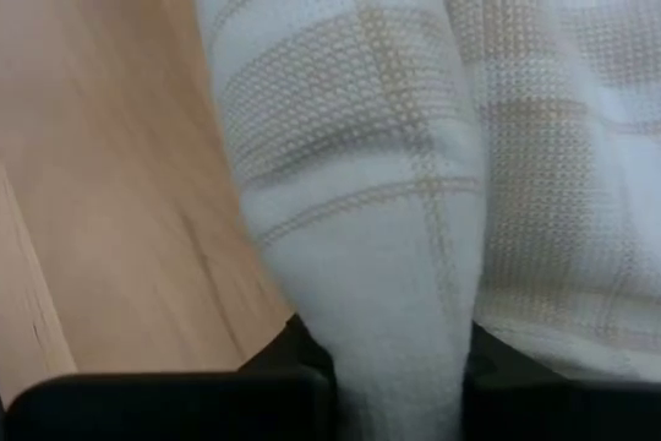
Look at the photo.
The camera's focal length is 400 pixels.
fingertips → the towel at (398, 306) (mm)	43
